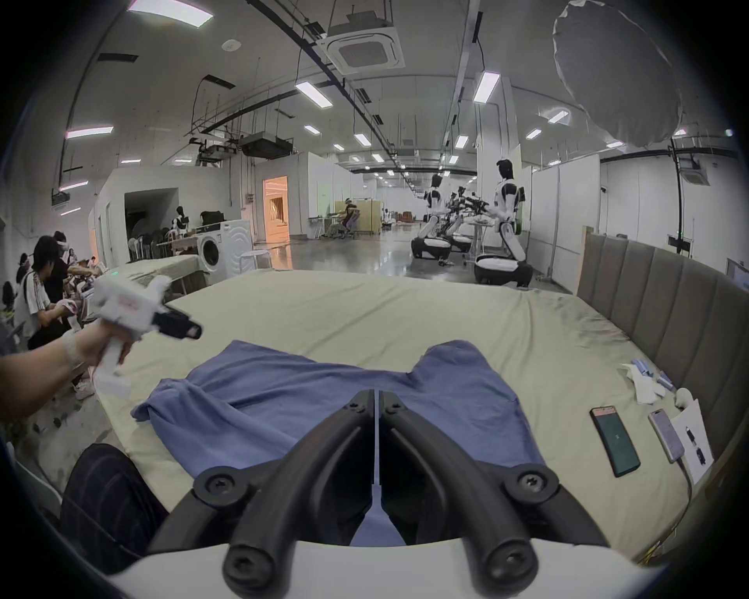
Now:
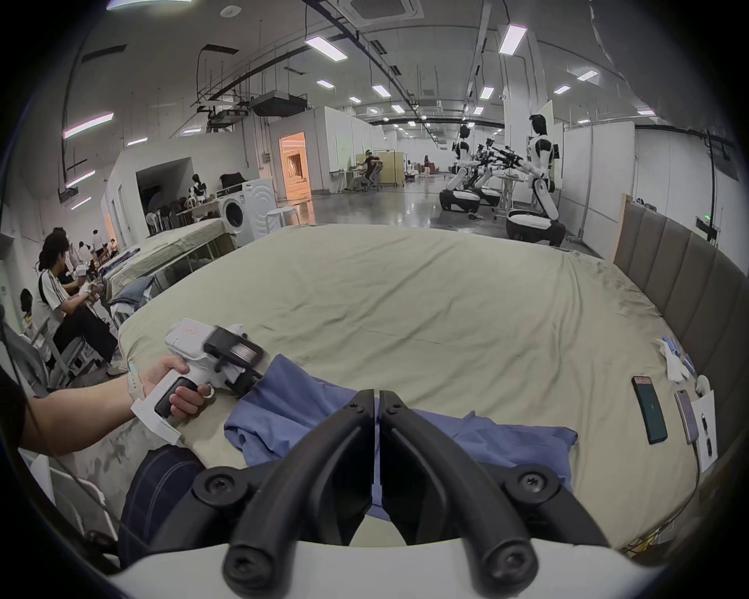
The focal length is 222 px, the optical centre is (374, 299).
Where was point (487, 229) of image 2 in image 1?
[455, 275]
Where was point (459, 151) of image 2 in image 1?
[431, 199]
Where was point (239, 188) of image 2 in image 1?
[217, 227]
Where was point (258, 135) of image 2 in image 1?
[244, 175]
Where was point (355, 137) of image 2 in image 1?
[335, 185]
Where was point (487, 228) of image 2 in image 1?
[455, 274]
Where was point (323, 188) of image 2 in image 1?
[301, 233]
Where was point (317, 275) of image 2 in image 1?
[268, 317]
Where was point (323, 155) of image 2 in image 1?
[304, 200]
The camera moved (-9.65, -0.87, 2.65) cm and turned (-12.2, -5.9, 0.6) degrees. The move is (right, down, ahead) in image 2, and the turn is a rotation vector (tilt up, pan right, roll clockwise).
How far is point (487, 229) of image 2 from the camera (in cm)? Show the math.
Same point in image 1: (455, 275)
Lens distortion: too large to triangulate
Depth ≈ 271.8 cm
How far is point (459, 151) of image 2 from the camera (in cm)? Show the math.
Same point in image 1: (431, 199)
Lens distortion: too large to triangulate
Depth ≈ 296.5 cm
